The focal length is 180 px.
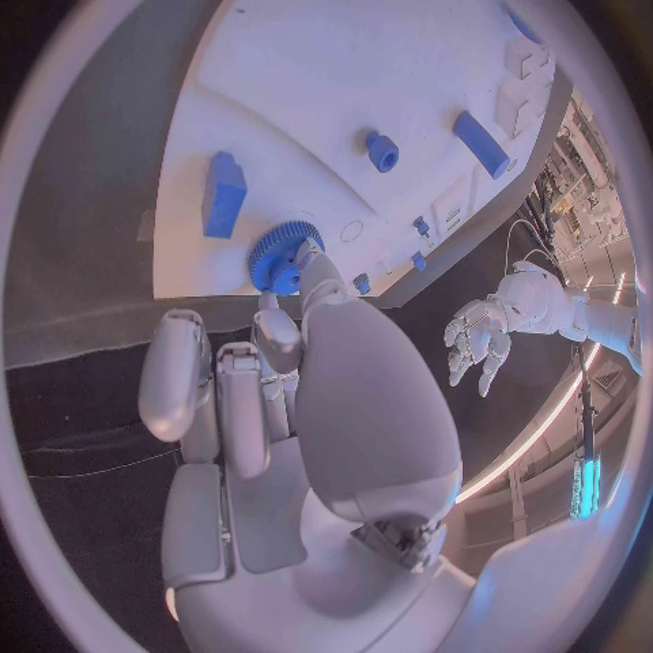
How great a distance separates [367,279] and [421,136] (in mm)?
176

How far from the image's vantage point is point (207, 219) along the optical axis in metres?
0.058

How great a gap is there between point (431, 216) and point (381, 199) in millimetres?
132

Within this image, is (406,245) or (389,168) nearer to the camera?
(389,168)

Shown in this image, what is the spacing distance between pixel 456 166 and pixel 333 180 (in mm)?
135

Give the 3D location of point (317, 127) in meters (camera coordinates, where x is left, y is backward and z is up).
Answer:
(0.001, -0.058, 0.066)

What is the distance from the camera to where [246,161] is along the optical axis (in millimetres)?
68

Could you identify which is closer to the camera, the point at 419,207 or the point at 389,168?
the point at 389,168

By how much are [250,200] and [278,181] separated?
1.7cm

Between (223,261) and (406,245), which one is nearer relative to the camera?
(223,261)

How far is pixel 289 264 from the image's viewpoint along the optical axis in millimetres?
121

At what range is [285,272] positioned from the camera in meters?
0.123

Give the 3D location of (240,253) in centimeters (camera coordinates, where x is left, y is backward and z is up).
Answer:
(5.5, -11.4, 4.0)

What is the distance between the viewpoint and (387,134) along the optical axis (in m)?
0.071

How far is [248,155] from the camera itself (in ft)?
0.217

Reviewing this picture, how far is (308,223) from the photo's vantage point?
0.398 feet

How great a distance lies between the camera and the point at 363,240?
175 mm

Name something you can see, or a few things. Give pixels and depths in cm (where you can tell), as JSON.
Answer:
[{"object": "blue gear", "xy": [283, 253], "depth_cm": 12.1}, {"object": "task board", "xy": [272, 82]}]
